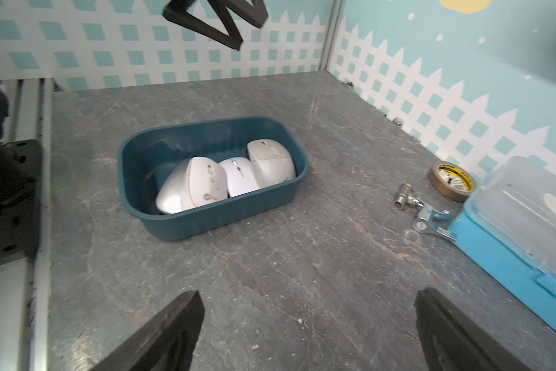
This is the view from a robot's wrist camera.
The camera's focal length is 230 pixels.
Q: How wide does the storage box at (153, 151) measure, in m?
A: 0.171 metres
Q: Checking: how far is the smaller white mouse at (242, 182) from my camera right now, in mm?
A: 364 millimetres
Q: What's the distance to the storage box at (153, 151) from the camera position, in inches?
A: 14.2 inches
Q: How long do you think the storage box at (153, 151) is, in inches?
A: 10.0 inches
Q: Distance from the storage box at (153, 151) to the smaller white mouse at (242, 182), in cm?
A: 14.7 centimetres
